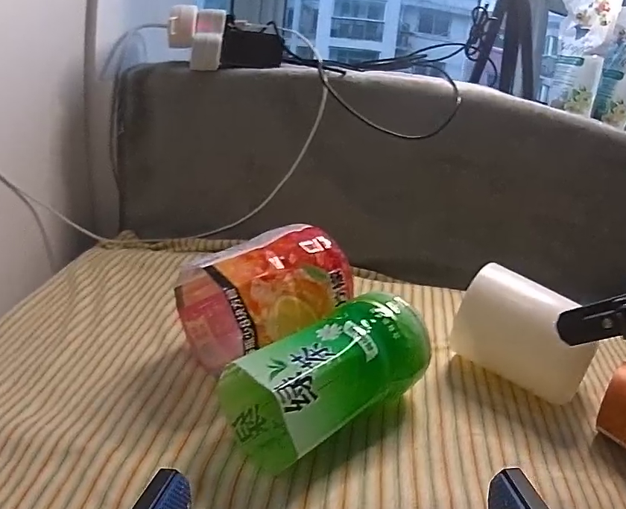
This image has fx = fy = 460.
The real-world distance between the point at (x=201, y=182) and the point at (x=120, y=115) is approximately 12.9 centimeters.
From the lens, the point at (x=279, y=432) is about 19.8 centimeters away.
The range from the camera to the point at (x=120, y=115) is 47.7 centimeters.
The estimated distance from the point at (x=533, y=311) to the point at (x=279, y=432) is 18.4 centimeters.
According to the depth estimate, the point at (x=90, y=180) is 52.3 centimeters from the camera.
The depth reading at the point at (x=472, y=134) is 43.8 centimeters.
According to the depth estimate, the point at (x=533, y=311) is 27.5 centimeters from the camera.
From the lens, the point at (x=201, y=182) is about 49.5 centimeters away.
